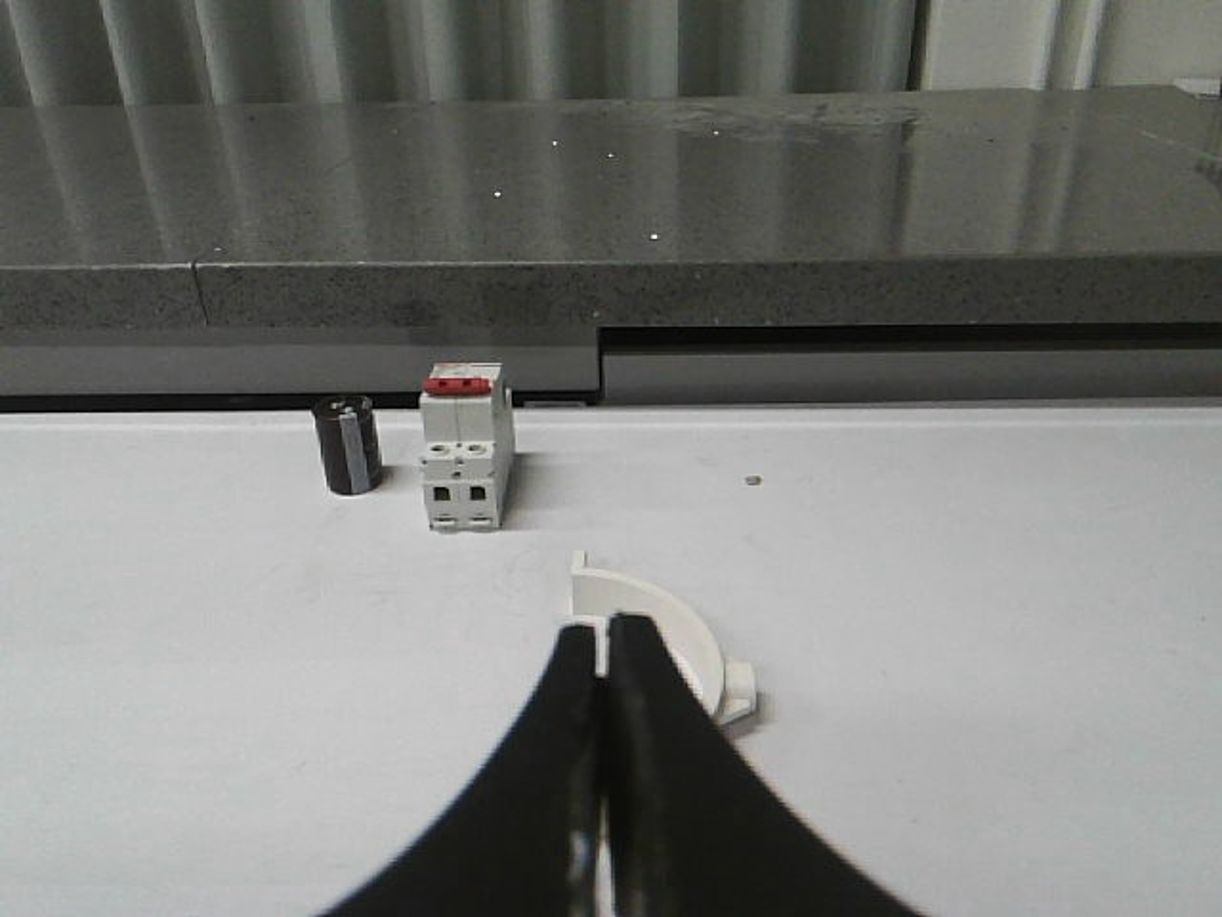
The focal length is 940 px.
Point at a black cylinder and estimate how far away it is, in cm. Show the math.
Pixel: (346, 428)
Opposite edges: (340, 397), (356, 493)
Span in the image = √((356 − 340)² + (493 − 397)²) = 97 px
Real span ≈ 5.1 cm
Distance from the camera = focal length × real span ÷ span in the image = 940 × 5.1 ÷ 97 = 49.4 cm
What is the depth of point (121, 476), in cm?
52.2
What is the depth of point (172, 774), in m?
0.34
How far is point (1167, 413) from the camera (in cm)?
55.5
